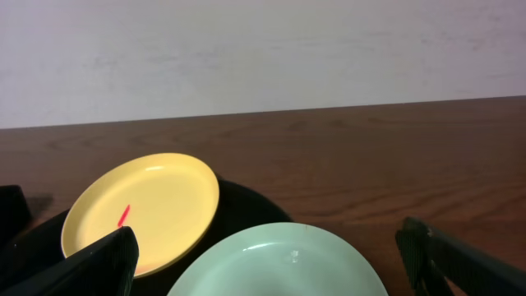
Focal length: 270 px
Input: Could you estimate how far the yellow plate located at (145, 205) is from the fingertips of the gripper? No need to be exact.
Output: 29 centimetres
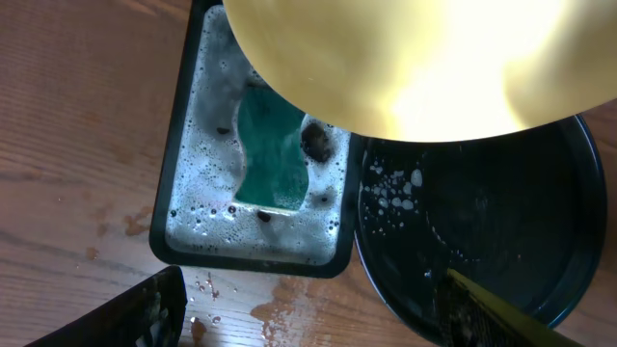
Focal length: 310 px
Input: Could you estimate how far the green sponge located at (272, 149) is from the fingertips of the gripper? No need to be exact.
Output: 23 centimetres
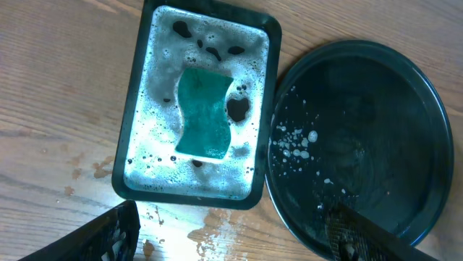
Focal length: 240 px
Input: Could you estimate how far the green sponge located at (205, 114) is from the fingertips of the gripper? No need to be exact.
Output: 23 centimetres
